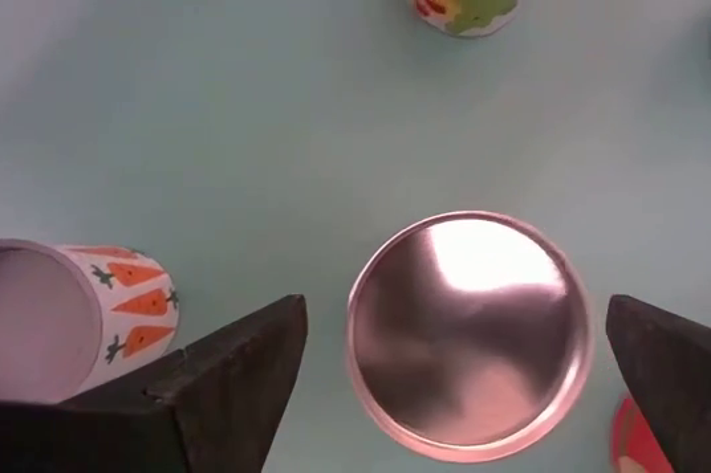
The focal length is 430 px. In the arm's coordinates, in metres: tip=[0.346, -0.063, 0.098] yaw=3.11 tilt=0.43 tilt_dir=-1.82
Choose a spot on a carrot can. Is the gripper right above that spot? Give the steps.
Carrot can: at (73, 318)
Going straight down, the gripper lands at: (421, 293)
Offset right in the picture ≈ -0.128 m
Offset up in the picture ≈ -0.006 m
Picture right, in the arm's axes = (cos(yaw), sin(yaw)) = (cos(3.11), sin(3.11)) = (-1.000, 0.032)
Picture up, in the arm's axes = (-sin(yaw), cos(yaw)) = (-0.032, -1.000)
Move = offset right × picture right + offset up × picture up = -0.128 × (-1.000, 0.032) + (-0.006) × (-0.032, -1.000) = (0.128, 0.002) m
Goal = tip + move = (0.346, -0.063) + (0.128, 0.002) = (0.474, -0.061) m
Distance to move = √(0.128² + 0.002²) = 0.128 m
Lined up (within 0.02 m)? 0.128 ≥ 0.02, so no
